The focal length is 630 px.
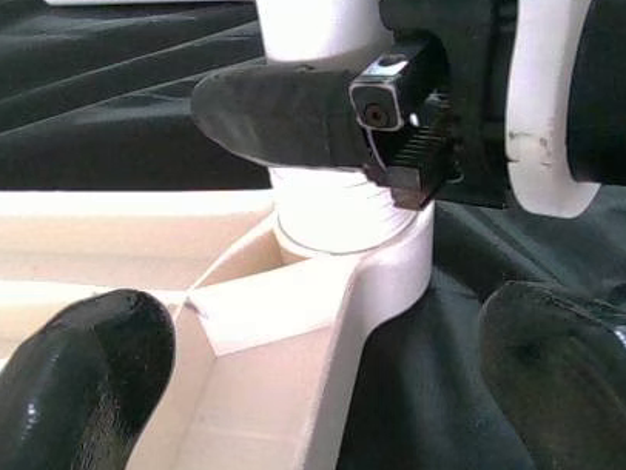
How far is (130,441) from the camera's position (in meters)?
0.084

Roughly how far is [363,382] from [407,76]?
0.113 m

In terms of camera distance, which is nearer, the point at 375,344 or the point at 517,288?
the point at 517,288

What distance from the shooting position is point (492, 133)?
0.445 ft

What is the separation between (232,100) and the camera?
17.3cm

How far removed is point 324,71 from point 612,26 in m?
0.062

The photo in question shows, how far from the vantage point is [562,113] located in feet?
0.413

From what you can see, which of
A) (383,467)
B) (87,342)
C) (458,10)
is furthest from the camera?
(383,467)

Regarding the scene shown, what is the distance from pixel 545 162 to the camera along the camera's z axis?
5.15 inches

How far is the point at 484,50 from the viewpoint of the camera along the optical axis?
130mm

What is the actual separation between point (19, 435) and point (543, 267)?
0.207 metres

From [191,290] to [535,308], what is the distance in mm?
133

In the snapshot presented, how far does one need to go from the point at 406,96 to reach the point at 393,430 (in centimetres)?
11.0

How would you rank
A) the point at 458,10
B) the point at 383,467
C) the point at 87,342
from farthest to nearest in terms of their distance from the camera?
the point at 383,467
the point at 458,10
the point at 87,342

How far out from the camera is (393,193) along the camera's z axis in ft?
0.502

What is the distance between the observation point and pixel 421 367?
0.688ft

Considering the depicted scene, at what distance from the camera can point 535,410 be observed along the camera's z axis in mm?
84

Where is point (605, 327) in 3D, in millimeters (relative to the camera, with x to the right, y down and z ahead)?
(34, 11, 74)

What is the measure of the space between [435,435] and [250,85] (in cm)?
11.7

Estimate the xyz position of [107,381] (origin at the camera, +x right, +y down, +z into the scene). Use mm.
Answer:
(-24, 17, 72)

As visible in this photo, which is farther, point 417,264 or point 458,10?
point 417,264

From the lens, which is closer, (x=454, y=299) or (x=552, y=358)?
(x=552, y=358)

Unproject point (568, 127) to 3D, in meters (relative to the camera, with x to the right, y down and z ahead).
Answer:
(0.050, -0.021, 0.127)
